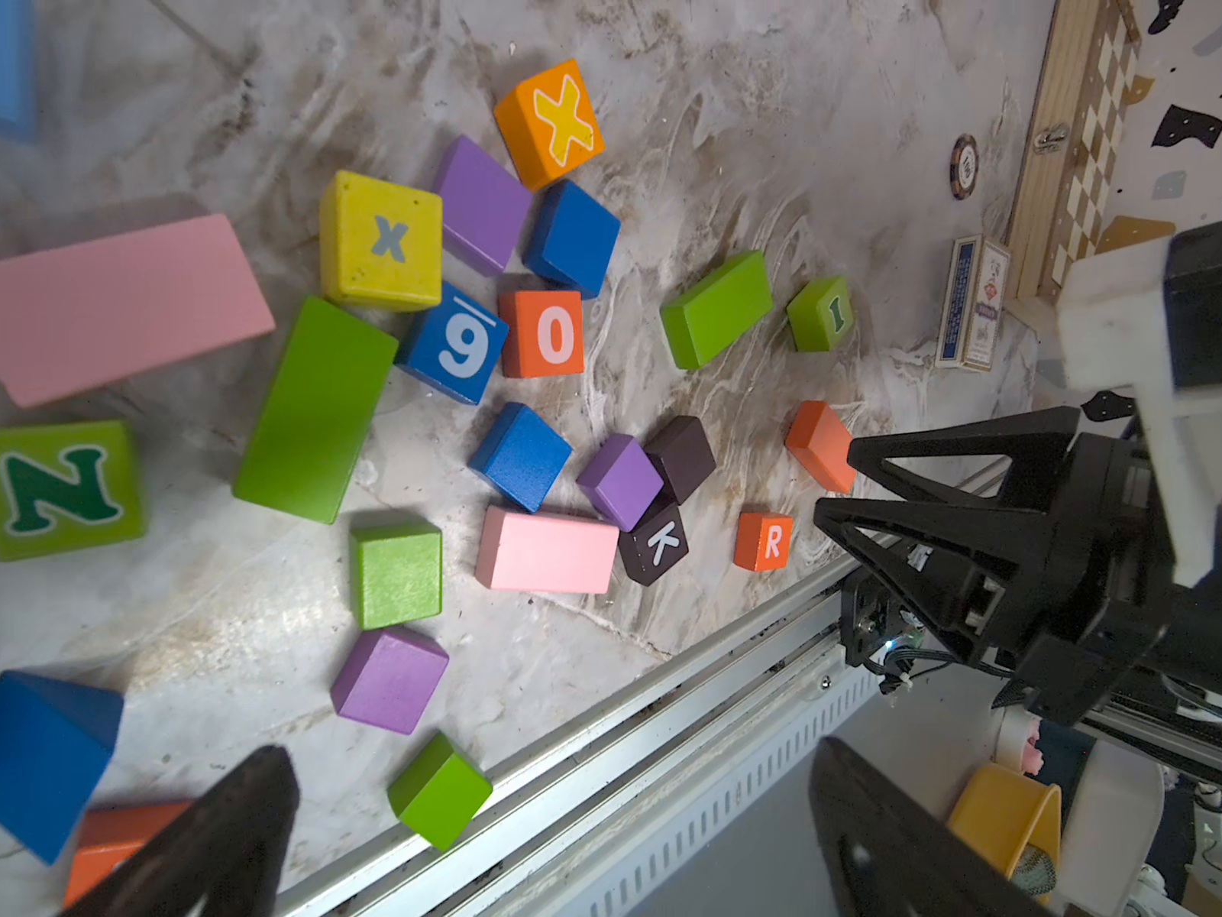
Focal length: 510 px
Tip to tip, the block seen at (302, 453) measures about 59 millimeters.
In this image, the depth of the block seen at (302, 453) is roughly 156 millimeters.
